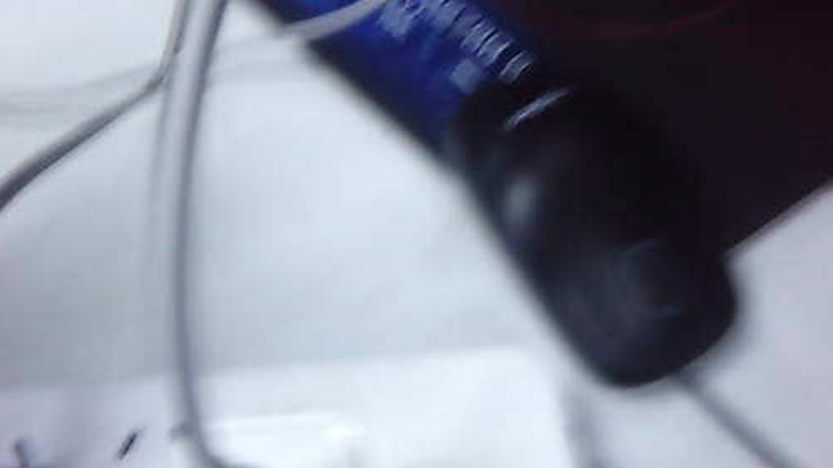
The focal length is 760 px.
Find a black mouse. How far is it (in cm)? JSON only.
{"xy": [575, 185], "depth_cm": 22.2}
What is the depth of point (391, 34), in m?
0.294
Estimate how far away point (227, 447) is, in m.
0.139
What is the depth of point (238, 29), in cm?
31.1
